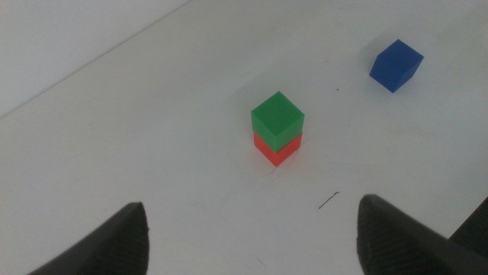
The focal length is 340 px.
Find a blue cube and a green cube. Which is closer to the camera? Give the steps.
Blue cube: pixel (399, 60), depth ≈ 51.4 cm
Green cube: pixel (277, 117), depth ≈ 42.7 cm
Depths: 42.7 < 51.4
Closer to the camera: green cube
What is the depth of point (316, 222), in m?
0.473
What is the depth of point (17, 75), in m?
0.558
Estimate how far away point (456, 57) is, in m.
0.573
